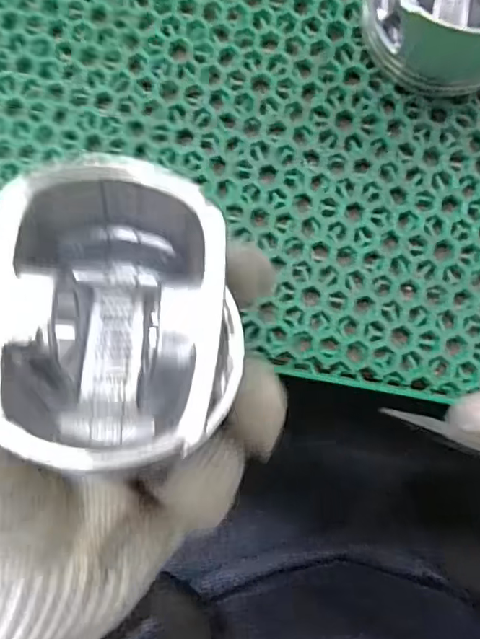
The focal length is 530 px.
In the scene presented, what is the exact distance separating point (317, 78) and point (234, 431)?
0.179 m

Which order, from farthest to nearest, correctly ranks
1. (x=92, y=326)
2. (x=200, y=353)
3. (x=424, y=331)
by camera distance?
(x=424, y=331) > (x=92, y=326) > (x=200, y=353)

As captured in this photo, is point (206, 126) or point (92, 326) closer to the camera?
point (92, 326)

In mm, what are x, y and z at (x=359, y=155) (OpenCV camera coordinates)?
(55, -75, 249)

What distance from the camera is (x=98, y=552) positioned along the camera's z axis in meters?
0.161

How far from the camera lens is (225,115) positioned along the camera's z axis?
0.254 m

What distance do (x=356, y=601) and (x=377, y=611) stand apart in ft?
0.046

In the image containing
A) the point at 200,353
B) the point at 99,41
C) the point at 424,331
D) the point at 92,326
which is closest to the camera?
the point at 200,353

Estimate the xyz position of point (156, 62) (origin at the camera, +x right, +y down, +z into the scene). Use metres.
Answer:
(-0.039, -0.121, 0.259)

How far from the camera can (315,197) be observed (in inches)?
9.70

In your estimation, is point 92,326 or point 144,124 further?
point 144,124

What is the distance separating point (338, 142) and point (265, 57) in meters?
0.053

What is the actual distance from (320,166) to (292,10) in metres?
0.077

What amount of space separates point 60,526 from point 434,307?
174mm

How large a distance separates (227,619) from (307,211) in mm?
244

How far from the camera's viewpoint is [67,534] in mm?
150

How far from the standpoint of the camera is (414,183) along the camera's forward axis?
0.246m

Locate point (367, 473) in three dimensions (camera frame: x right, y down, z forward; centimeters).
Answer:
(10.6, 12.8, 43.3)

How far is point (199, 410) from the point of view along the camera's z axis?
0.124 m

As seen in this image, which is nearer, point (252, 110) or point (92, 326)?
point (92, 326)

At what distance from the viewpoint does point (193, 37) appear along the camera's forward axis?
26.0 centimetres

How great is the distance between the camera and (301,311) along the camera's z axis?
9.33 inches

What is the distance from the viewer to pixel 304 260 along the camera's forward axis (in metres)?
0.241
